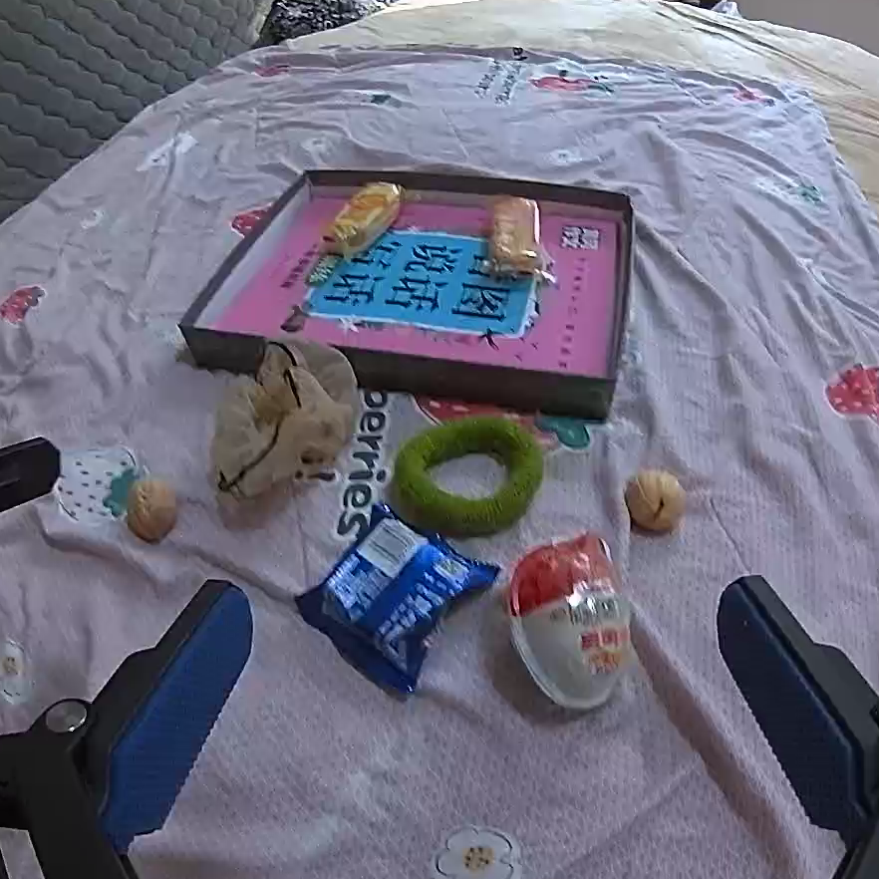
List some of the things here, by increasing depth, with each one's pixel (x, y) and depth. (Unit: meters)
- blue snack packet: [381, 605]; 0.259 m
- green fuzzy ring: [419, 500]; 0.302 m
- yellow wrapped snack: [514, 246]; 0.446 m
- yellow wrapped snack: [374, 207]; 0.487 m

